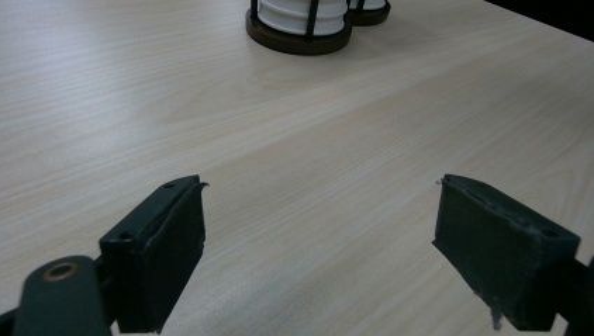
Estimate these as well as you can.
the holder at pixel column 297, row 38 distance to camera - 27.6 centimeters.
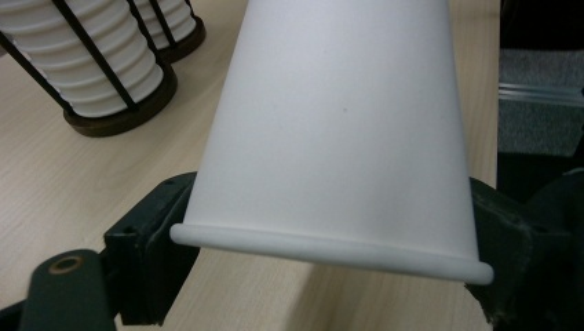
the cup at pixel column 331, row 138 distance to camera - 6.4 centimeters.
